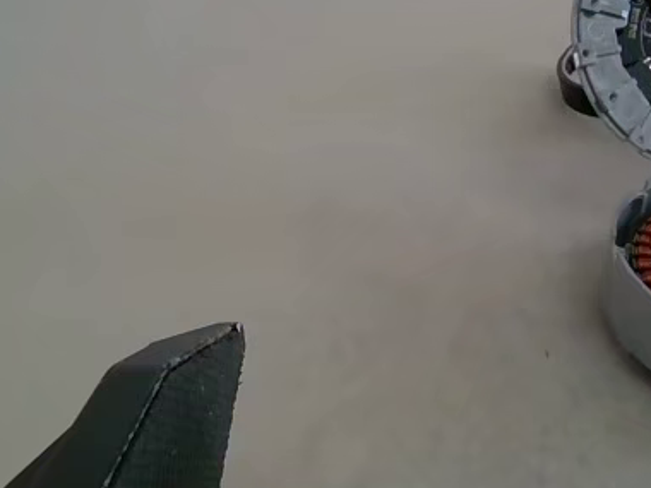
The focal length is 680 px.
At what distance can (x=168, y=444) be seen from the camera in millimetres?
76

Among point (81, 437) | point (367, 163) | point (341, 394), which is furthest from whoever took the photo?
point (367, 163)

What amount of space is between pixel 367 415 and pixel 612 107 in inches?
5.10

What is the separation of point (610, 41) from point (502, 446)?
0.455ft

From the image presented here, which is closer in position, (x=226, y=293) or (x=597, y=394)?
(x=597, y=394)

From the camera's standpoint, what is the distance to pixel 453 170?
11.31 inches

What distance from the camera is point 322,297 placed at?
0.747 ft

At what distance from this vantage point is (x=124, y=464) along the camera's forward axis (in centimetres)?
6.6

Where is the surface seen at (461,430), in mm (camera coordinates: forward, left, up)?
(178, -37, -51)

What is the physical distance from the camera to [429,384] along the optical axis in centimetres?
19.3

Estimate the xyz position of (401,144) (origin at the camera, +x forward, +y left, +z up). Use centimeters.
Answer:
(30.8, -3.5, 4.5)

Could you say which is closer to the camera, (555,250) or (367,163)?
(555,250)

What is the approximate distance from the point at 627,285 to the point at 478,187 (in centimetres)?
10.3

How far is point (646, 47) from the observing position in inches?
8.81

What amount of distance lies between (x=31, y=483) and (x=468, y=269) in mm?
186

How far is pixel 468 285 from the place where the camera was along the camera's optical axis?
226 millimetres

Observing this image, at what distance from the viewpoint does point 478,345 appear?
203 mm

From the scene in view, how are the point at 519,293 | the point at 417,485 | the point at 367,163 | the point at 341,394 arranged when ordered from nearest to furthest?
the point at 417,485, the point at 341,394, the point at 519,293, the point at 367,163

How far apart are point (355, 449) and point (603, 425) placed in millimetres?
68

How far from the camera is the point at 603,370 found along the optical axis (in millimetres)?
190

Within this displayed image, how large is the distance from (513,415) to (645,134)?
0.107m

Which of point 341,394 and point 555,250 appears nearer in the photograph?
point 341,394

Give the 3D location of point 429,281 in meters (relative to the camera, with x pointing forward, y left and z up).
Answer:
(0.230, -0.036, -0.013)
